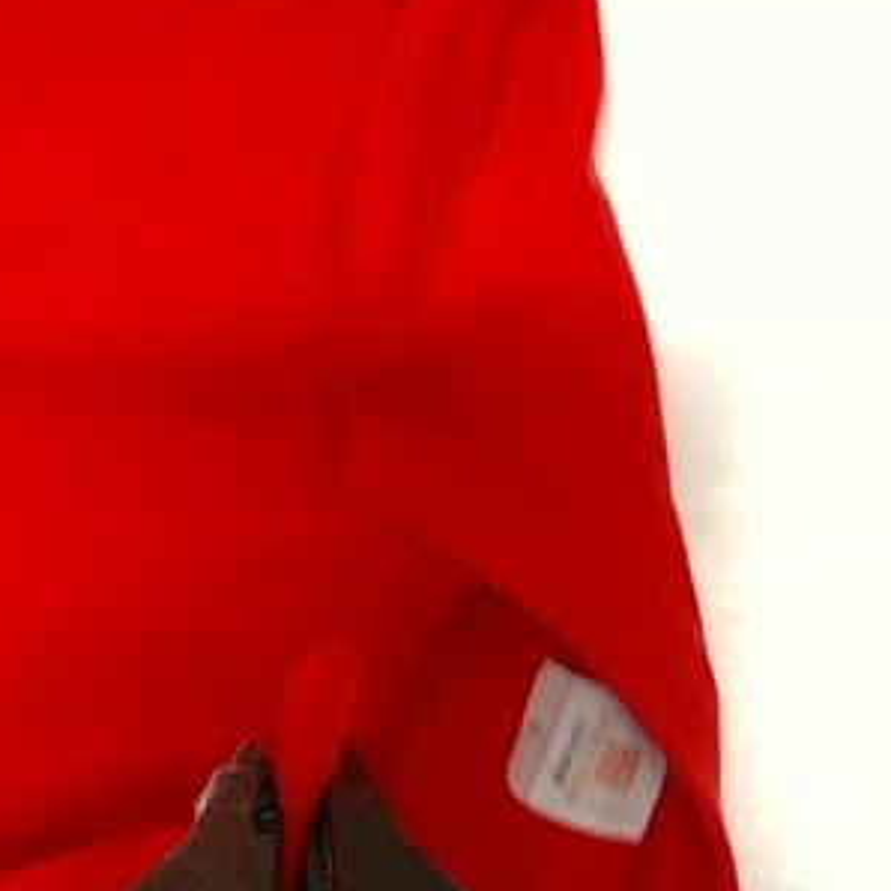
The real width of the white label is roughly 26 mm.
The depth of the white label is 203 mm.
